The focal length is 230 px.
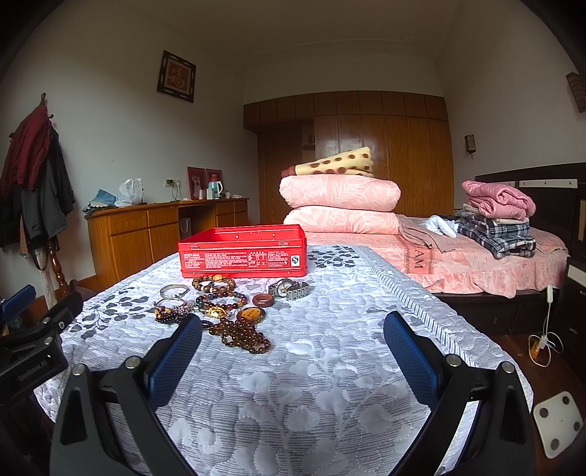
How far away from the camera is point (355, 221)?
1125 millimetres

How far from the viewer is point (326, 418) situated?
116 mm

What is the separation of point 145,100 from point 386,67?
376.0 cm

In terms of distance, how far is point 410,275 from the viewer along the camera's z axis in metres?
0.88

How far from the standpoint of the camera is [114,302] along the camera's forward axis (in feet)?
0.89

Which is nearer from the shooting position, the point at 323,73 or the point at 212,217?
the point at 212,217

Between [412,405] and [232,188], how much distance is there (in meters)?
3.79

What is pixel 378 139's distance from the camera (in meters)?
3.12

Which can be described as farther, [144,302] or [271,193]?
[271,193]

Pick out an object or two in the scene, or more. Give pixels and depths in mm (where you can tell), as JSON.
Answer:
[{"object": "white scale", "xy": [559, 421]}, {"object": "open red tin box", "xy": [244, 253], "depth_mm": 391}, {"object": "reddish ring", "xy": [263, 300]}, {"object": "metal watch", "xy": [289, 289], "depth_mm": 309}, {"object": "amber bead strand", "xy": [244, 335]}]

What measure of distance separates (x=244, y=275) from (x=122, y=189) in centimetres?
172.5

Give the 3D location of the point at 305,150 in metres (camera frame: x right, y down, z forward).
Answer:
(0.223, -1.779, 3.760)

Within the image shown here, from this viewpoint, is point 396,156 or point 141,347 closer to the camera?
point 141,347

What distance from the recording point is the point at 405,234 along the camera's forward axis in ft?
3.35

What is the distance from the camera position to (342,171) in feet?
3.82

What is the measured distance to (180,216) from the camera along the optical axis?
216.1 centimetres

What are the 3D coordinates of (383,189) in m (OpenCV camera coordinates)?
(0.462, -0.309, 1.059)

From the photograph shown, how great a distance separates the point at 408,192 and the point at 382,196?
8.517ft
